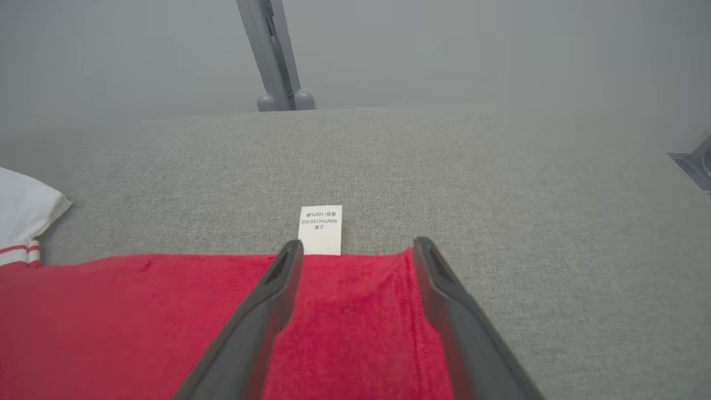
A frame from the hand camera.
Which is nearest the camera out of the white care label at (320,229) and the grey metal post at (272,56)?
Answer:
The white care label.
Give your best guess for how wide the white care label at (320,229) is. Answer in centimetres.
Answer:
About 2.5 centimetres.
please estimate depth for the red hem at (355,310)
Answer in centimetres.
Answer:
About 14.0 centimetres.
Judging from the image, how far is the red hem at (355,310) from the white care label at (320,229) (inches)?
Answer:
About 2.0 inches.
